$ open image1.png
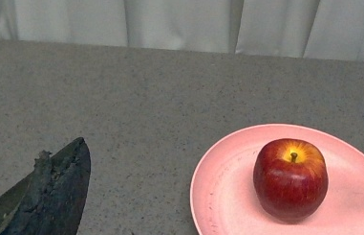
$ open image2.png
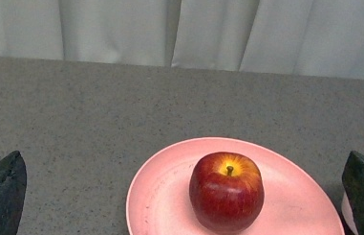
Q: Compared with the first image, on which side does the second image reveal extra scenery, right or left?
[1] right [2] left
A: 1
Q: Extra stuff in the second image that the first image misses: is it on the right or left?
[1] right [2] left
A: 1
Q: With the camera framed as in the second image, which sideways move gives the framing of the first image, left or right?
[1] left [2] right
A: 1
